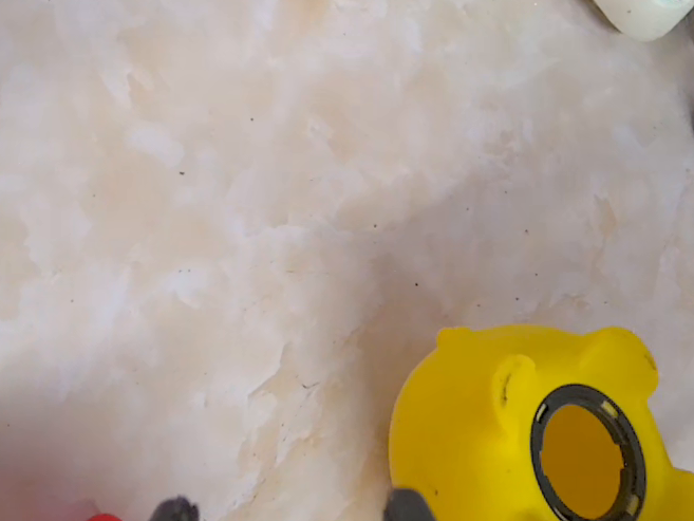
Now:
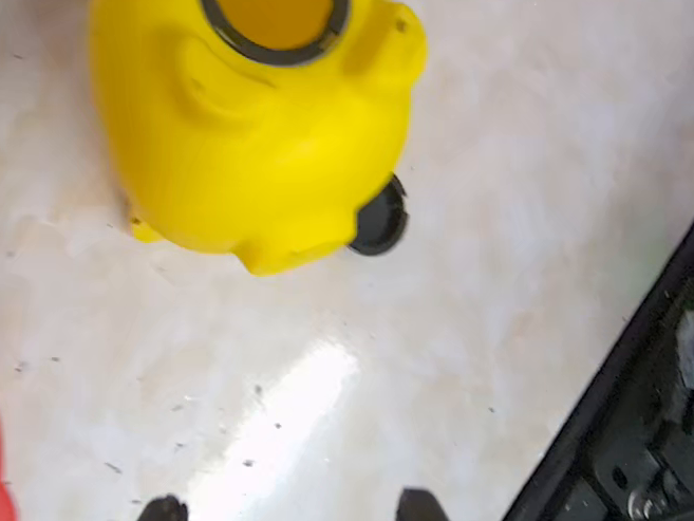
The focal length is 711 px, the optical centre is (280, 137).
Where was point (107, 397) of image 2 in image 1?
out of view
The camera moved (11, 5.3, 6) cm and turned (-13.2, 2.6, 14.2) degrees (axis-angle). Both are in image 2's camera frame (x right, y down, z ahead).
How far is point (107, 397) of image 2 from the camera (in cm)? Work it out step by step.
Same point in image 1: out of view, so can't triangulate
Estimated depth ≈ 26.0 cm
